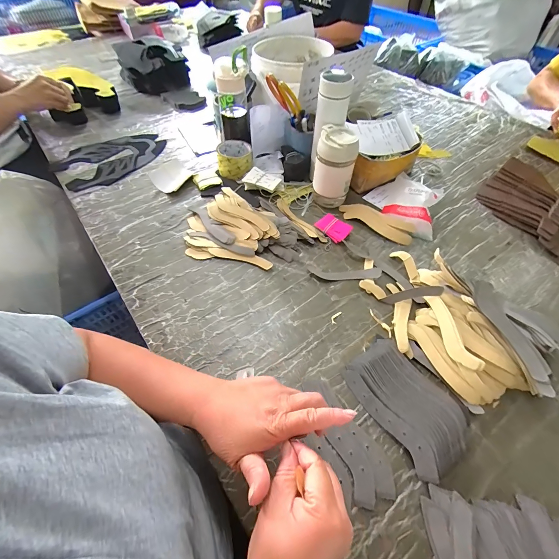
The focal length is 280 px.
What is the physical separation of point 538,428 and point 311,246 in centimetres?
44.6

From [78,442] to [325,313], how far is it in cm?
37.1

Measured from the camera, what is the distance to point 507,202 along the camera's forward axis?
650 millimetres

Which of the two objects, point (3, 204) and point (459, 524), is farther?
point (3, 204)

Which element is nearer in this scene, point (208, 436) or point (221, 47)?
point (208, 436)

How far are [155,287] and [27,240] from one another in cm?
44.5

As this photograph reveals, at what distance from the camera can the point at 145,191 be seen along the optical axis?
69.7 centimetres

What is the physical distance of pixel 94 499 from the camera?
20.1 centimetres

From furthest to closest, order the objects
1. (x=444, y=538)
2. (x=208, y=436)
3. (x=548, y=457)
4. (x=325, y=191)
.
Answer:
1. (x=325, y=191)
2. (x=548, y=457)
3. (x=444, y=538)
4. (x=208, y=436)

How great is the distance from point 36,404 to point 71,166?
2.563 ft

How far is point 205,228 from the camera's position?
2.000 ft

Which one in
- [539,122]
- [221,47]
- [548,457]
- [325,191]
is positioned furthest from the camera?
[539,122]

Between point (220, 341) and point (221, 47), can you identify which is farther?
point (221, 47)

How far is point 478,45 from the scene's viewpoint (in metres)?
1.739

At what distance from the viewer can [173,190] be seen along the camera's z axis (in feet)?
2.291

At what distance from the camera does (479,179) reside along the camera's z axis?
0.719m

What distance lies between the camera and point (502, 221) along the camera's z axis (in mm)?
633

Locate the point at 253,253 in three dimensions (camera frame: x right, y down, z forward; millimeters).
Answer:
(-52, -53, 564)

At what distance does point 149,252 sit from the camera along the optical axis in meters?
0.580

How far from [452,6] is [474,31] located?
0.219 m

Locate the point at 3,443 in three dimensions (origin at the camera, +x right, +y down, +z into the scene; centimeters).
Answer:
(-18.0, 10.7, 18.4)

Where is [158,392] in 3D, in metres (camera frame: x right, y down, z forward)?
(-0.133, 0.123, 0.308)

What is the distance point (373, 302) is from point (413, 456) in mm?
238
